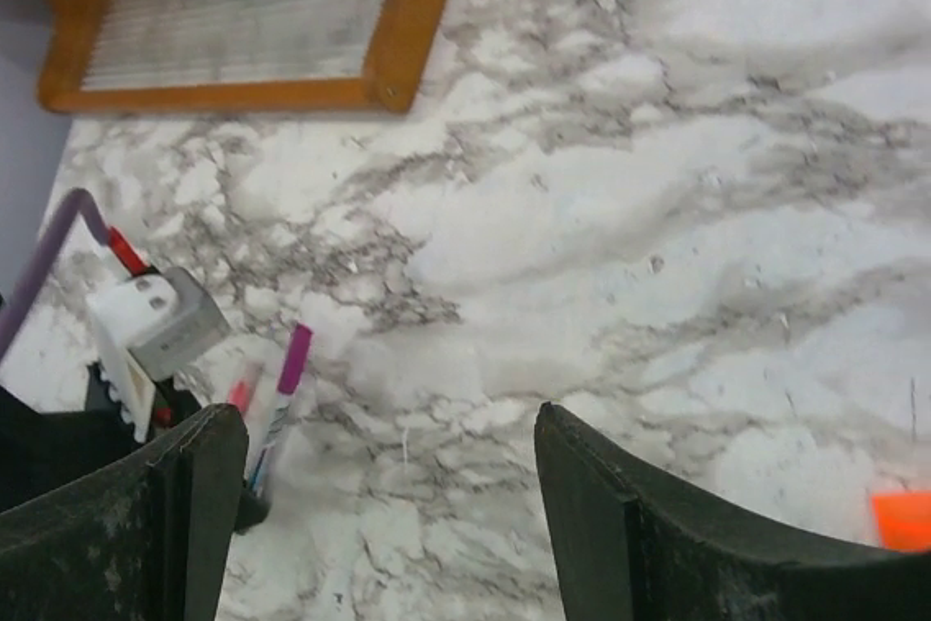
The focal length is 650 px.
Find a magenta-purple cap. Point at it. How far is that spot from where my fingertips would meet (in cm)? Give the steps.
Where the fingertips would meet: pixel (386, 421), depth ≈ 14.9 cm
Magenta-purple cap: pixel (295, 361), depth ≈ 39.7 cm
Ahead = object depth − fingertip depth = 39.7 − 14.9 = 24.8 cm
Right of the fingertips ≈ -6.5 cm
Down from the fingertips ≈ -0.5 cm
Straight-line distance = √(ahead² + right² + down²) = √(24.8² + (-6.5)² + (-0.5)²) = 25.6 cm
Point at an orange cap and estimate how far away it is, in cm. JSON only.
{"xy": [903, 512], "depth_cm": 21.7}
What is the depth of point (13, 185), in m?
0.694
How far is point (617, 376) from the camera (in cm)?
29.3
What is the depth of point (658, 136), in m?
0.306
